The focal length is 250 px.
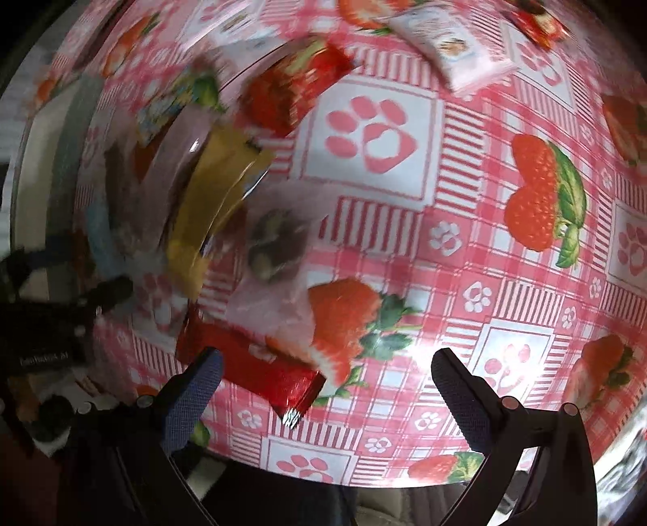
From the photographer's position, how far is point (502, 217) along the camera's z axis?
133mm

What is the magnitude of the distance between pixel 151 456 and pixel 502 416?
0.11 metres

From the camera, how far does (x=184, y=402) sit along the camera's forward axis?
8.3cm

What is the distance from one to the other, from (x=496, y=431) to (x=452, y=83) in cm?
17.5

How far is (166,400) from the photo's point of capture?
7.5 cm

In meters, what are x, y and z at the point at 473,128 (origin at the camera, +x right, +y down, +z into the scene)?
(0.096, -0.096, 0.120)

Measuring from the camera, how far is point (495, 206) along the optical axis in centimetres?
13.2

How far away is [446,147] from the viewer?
0.415ft

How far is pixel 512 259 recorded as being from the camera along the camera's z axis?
0.14 m

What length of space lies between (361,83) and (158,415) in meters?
0.20

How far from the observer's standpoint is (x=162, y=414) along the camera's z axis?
66mm

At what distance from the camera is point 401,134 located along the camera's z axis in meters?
0.13

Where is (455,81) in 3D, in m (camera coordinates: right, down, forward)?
(0.080, -0.119, 0.103)

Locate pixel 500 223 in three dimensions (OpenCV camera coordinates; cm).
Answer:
(11.7, -3.5, 13.5)

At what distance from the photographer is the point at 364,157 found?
13.4 cm
